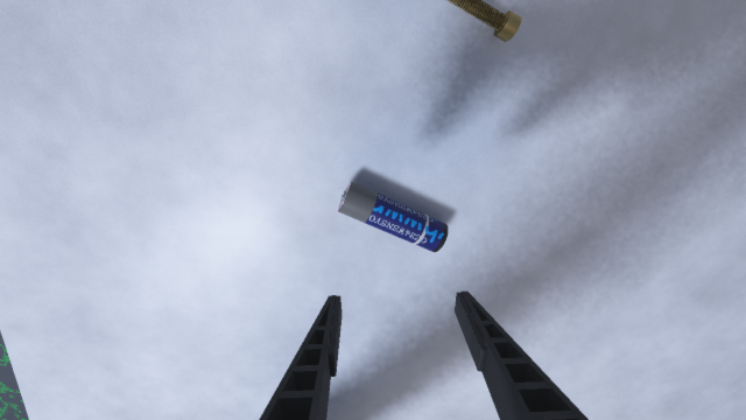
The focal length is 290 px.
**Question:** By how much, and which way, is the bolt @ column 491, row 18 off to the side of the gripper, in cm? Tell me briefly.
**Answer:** Estimate: 5.4 centimeters right.

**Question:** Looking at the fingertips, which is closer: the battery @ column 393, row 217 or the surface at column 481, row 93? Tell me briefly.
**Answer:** The battery @ column 393, row 217 sits closer.

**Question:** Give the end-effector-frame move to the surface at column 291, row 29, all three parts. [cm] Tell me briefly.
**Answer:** I'd say 5.0 centimeters left, 10.1 centimeters up and 9.7 centimeters forward.

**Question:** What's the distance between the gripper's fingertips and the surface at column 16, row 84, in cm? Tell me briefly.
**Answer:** 23.5 centimeters, roughly.

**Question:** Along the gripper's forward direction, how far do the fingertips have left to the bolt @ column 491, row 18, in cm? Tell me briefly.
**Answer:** 9.0 centimeters ahead.

